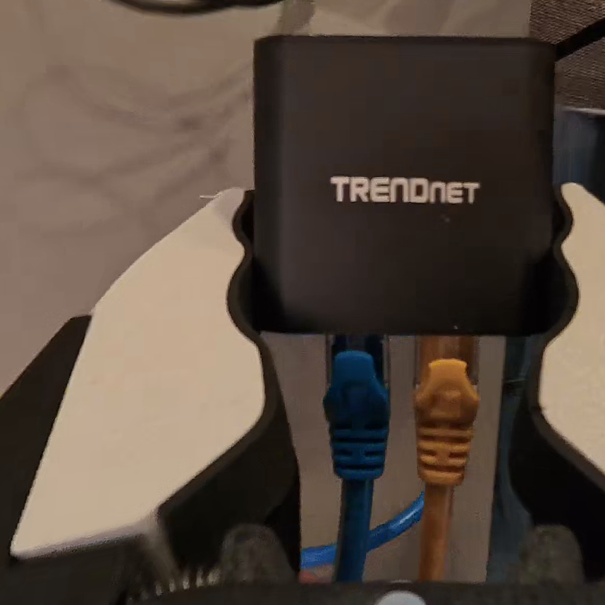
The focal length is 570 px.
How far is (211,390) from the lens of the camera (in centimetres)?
8.1

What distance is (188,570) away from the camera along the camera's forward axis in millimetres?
74

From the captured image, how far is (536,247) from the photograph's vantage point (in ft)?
0.303

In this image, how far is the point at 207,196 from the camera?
1.079 ft

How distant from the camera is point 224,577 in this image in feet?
0.204

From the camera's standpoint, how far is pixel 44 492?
0.073m

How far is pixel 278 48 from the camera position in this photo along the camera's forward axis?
0.093 meters

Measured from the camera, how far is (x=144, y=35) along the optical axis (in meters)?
0.320
